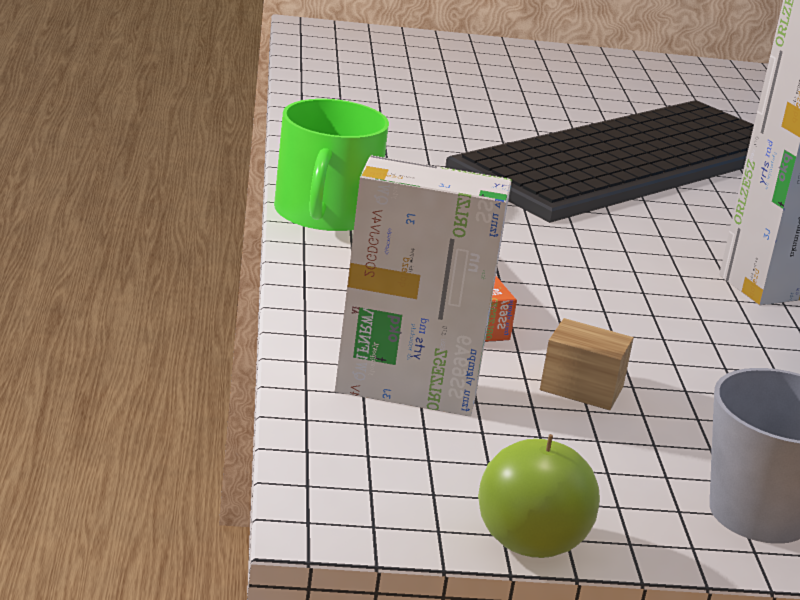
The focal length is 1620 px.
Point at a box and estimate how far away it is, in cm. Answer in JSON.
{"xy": [420, 284], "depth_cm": 102.6}
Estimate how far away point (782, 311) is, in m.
1.267
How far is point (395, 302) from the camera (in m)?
1.034
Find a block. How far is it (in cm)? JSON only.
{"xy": [586, 363], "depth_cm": 108.4}
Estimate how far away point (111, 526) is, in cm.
207.6
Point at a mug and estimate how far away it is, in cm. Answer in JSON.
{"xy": [325, 160], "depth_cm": 124.8}
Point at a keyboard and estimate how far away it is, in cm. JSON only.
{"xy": [614, 159], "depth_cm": 147.4}
